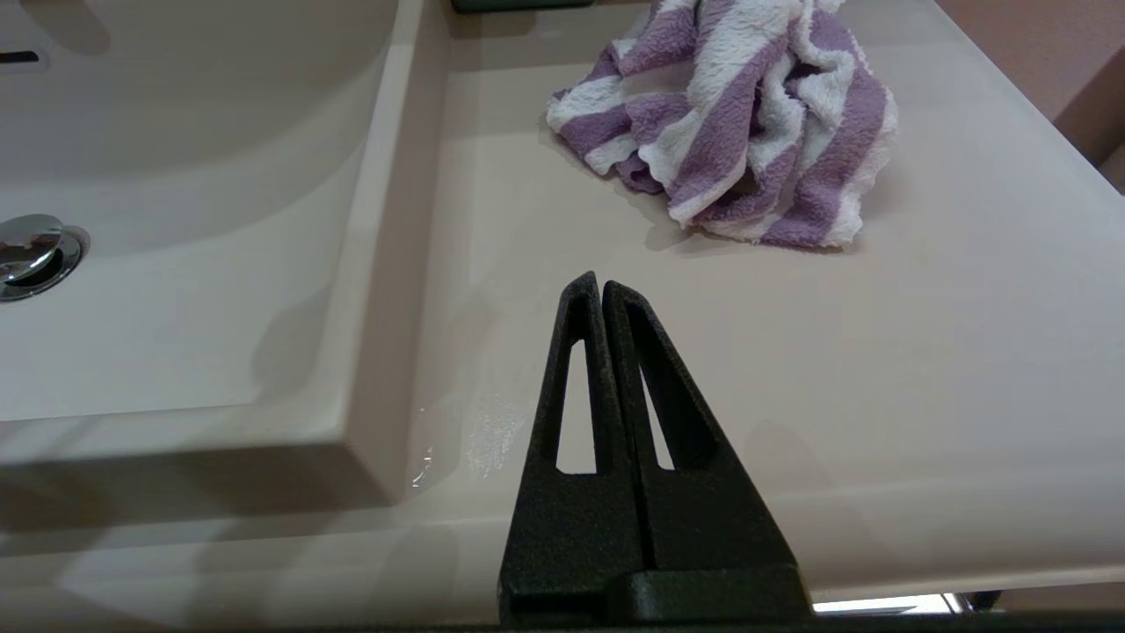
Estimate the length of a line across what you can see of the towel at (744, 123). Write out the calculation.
Real size ≈ 17.2 cm
Endpoints: (547, 123), (896, 123)
Size in the image = 896 - 547 = 349 px
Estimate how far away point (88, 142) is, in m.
0.405
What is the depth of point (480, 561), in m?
0.201
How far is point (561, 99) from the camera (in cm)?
32.1
